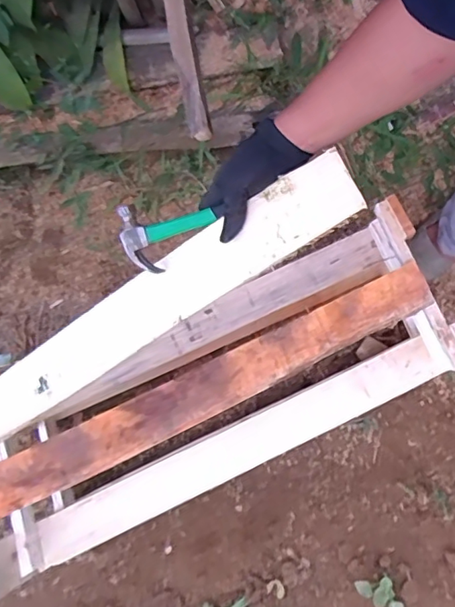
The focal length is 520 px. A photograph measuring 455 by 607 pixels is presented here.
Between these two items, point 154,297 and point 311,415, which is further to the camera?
point 311,415

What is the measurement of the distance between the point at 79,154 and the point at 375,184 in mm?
729

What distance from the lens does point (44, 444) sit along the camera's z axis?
1.096 meters

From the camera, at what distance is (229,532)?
53.82 inches

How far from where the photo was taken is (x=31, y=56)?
1.054 m

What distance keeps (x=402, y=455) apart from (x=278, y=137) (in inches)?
38.08

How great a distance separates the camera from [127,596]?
4.643 feet

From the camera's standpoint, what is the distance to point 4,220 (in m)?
1.470

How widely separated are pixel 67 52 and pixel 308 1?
0.560 metres

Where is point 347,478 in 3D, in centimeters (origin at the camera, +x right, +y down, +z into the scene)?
(29.3, 38.6, 132.2)

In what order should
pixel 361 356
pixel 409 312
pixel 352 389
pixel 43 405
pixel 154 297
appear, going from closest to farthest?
pixel 154 297 → pixel 43 405 → pixel 409 312 → pixel 352 389 → pixel 361 356

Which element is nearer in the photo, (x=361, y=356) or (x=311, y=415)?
(x=311, y=415)

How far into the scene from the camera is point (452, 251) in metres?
1.181

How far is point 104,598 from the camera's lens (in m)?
1.435

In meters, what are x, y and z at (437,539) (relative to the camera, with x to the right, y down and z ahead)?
(0.461, 0.486, 1.219)

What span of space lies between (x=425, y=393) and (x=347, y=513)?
12.55 inches

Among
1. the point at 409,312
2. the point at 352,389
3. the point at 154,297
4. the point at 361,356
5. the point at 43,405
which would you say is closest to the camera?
the point at 154,297

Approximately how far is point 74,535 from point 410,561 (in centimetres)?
68.9

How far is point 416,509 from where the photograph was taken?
1252 millimetres

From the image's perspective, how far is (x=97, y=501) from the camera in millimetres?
1269

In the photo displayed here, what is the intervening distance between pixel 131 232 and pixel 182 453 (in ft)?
2.156

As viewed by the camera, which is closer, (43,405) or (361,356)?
(43,405)

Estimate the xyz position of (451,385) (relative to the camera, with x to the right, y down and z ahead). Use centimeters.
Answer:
(56.1, 19.3, 131.1)
